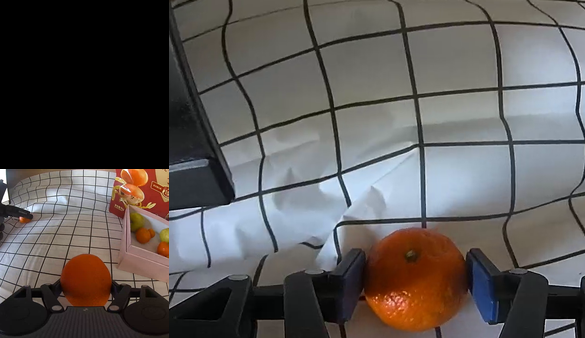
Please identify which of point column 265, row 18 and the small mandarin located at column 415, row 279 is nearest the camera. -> the small mandarin located at column 415, row 279
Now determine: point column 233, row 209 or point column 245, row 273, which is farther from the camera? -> point column 233, row 209
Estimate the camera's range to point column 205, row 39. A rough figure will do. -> 7 in
